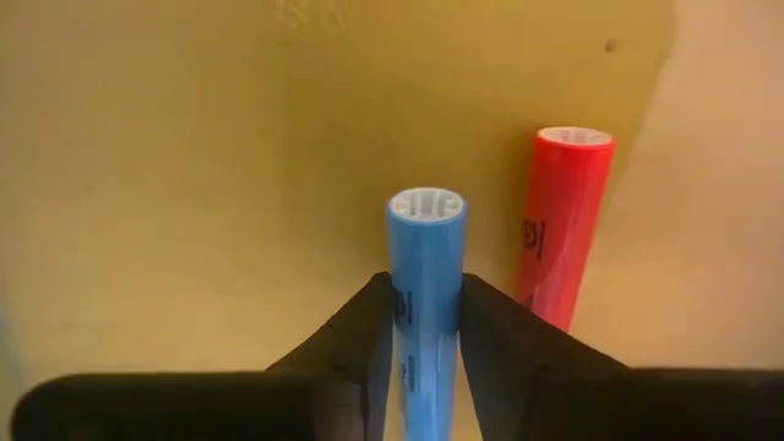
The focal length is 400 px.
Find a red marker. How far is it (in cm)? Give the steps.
Location: (567, 227)
Edge pixels: (525, 217), (593, 233)
Size in the image = sqrt((593 - 525)**2 + (233 - 217)**2) = 70 px
Physical size ~ 1.7 cm
Distance from the camera = focal length * physical size / size in the image = 400 * 1.7 / 70 = 9.7 cm
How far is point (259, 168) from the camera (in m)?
0.10
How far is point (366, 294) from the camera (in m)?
0.09
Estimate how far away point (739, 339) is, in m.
0.15
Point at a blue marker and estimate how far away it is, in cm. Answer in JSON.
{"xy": [426, 265], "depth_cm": 8.9}
